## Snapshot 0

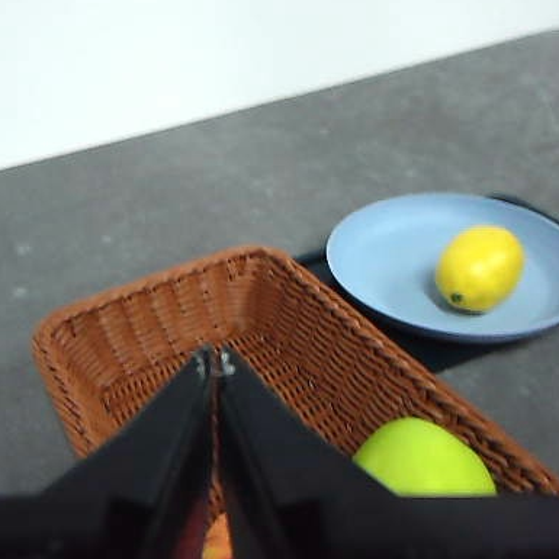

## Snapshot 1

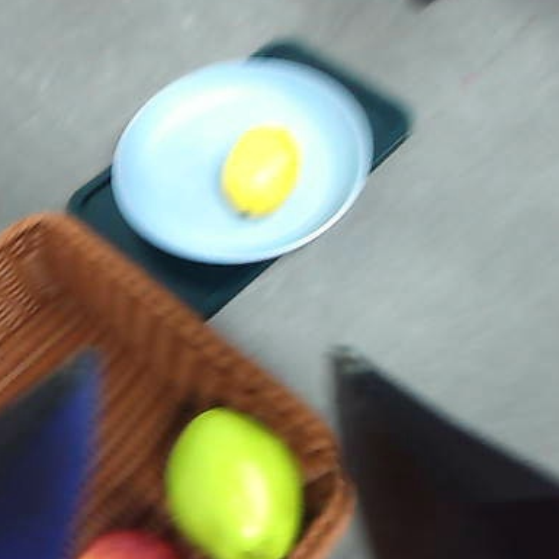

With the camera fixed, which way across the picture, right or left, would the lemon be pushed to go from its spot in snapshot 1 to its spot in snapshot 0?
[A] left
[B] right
[B] right
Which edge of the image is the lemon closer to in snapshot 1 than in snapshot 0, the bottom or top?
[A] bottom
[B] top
[B] top
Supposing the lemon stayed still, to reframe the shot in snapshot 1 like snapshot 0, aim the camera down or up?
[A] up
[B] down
[A] up
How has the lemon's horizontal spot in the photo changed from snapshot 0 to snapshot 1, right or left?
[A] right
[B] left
[B] left
